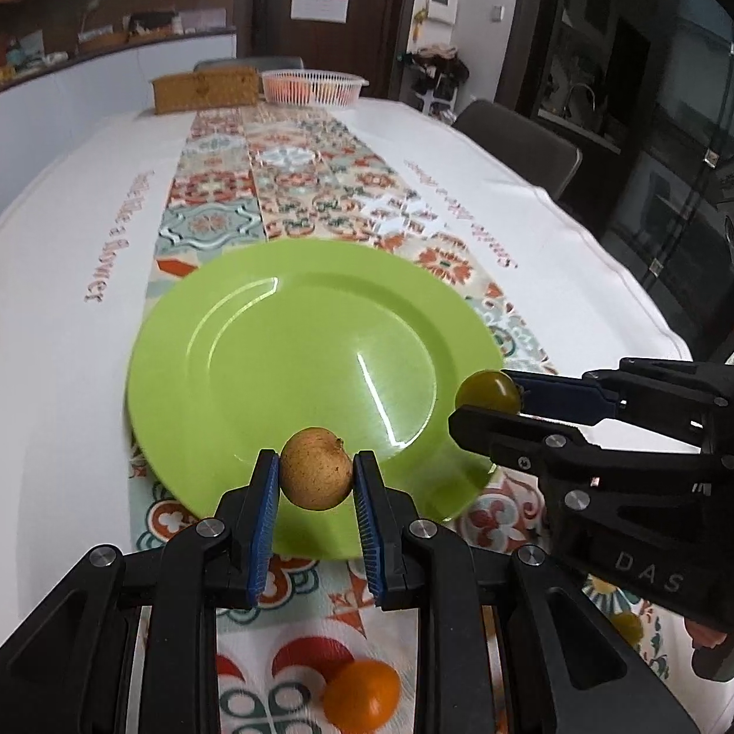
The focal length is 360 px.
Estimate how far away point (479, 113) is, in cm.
61.9
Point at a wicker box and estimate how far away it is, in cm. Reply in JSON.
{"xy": [223, 87], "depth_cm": 63.2}
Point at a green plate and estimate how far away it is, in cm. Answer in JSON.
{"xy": [285, 337], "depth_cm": 22.2}
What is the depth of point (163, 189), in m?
0.365
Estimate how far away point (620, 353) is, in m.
0.256
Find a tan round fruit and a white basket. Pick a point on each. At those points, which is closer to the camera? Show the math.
Tan round fruit: at (314, 461), depth ≈ 10.6 cm
White basket: at (285, 87), depth ≈ 65.8 cm
Compare the depths: 10.6 < 65.8
Answer: tan round fruit
